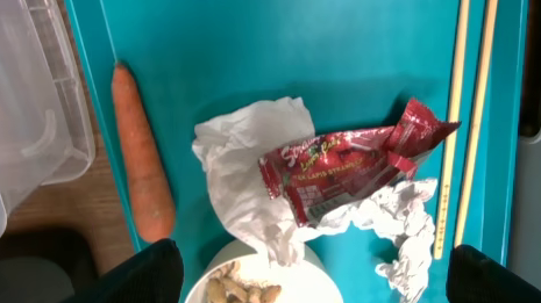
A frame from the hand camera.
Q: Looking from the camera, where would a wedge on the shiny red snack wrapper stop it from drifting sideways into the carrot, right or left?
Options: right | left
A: left
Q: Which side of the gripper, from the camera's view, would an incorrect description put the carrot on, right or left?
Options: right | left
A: right
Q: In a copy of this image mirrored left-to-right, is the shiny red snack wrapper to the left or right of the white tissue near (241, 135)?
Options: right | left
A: left
